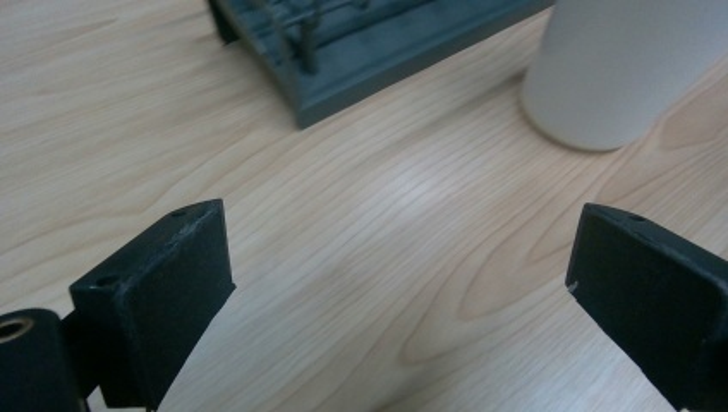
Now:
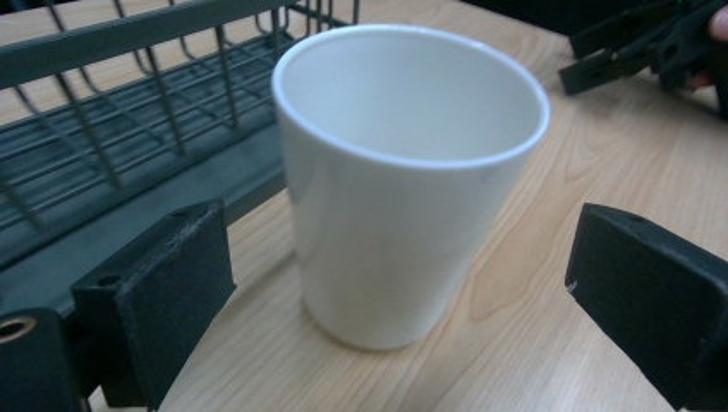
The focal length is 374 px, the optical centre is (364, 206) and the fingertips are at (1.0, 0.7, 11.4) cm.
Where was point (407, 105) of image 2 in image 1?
out of view
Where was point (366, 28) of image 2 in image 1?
out of view
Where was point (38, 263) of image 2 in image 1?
[337, 48]
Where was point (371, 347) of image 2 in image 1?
[579, 146]
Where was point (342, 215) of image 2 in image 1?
out of view
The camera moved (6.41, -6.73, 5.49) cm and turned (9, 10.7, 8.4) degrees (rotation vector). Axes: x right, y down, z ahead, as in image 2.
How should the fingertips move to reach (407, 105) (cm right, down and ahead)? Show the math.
Same point in image 1: out of view, so can't triangulate
Estimated depth ~ 14.0 cm
Right of the camera = (x - centre x) * depth / focal length = (407 - 364) * 14.0 / 374 = 1.6 cm
Down from the camera = (y - centre y) * depth / focal length = (105 - 206) * 14.0 / 374 = -3.8 cm
From the fingertips = (right, down, depth) - fingertips = (1.6, -3.8, 14.0) - (1.0, 0.7, 11.4) = (0.6, -4.5, 2.6) cm
Is that point where the fingertips would close? no
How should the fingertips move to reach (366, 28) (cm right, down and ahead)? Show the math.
Same point in image 1: out of view, so can't triangulate
Estimated depth ~ 12.1 cm
Right of the camera = (x - centre x) * depth / focal length = (366 - 364) * 12.1 / 374 = 0.1 cm
Down from the camera = (y - centre y) * depth / focal length = (28 - 206) * 12.1 / 374 = -5.8 cm
From the fingertips = (right, down, depth) - fingertips = (0.1, -5.8, 12.1) - (1.0, 0.7, 11.4) = (-0.9, -6.5, 0.7) cm
Is that point where the fingertips would close? no
